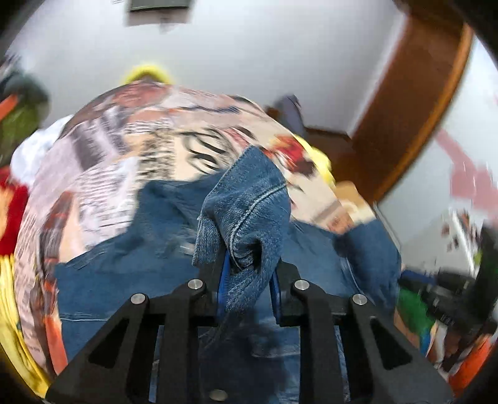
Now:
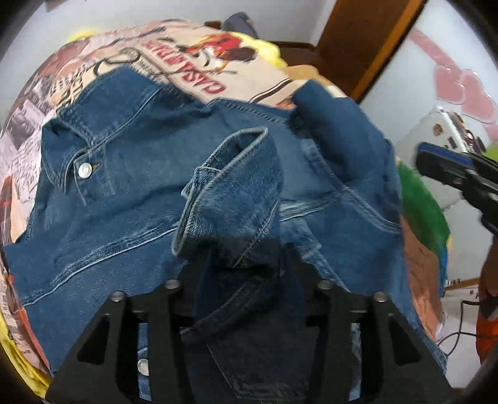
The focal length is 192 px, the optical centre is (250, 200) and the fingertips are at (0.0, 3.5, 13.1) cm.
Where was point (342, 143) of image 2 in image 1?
[367, 266]
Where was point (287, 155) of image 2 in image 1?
[329, 269]
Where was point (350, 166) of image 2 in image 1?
[369, 283]
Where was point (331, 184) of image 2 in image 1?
[353, 291]
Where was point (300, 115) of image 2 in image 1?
[344, 241]
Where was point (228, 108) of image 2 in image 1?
[299, 229]
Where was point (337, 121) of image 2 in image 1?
[367, 250]
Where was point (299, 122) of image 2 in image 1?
[342, 245]
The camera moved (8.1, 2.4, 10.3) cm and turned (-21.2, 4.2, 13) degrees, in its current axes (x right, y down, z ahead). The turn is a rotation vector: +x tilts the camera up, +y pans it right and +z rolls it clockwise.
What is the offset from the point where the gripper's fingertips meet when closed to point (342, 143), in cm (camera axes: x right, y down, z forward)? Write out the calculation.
In image 1: (367, 266)
Lens distortion: too large to triangulate
Depth ~ 17.2 cm
Right of the camera ~ 9.3 cm
Down from the camera ~ -5.8 cm
Offset = (right, down, depth) - fingertips = (9.3, -5.8, 17.2) - (0.0, 3.5, 13.1) = (9.3, -9.3, 4.1) cm
Would the fingertips close on that exact spot? no
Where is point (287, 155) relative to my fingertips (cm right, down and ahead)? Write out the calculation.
In image 1: (329, 269)
Lens distortion: too large to triangulate
Depth ~ 20.9 cm
Right of the camera ~ 4.2 cm
Down from the camera ~ -5.0 cm
Offset = (right, down, depth) - fingertips = (4.2, -5.0, 20.9) - (0.0, 3.5, 13.1) = (4.2, -8.5, 7.8) cm
Would the fingertips close on that exact spot? no
